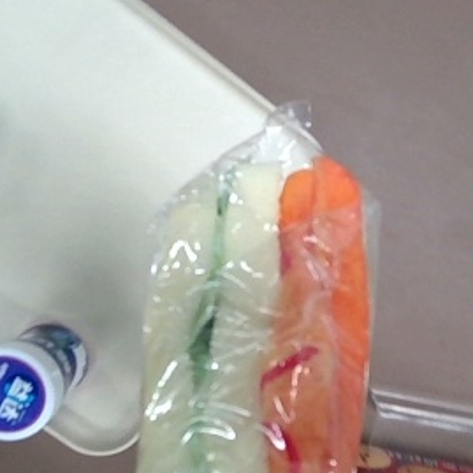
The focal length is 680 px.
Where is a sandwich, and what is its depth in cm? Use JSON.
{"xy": [252, 445], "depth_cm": 10.9}
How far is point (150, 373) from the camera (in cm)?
11.7
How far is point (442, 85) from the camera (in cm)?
45.4
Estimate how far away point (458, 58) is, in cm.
45.2
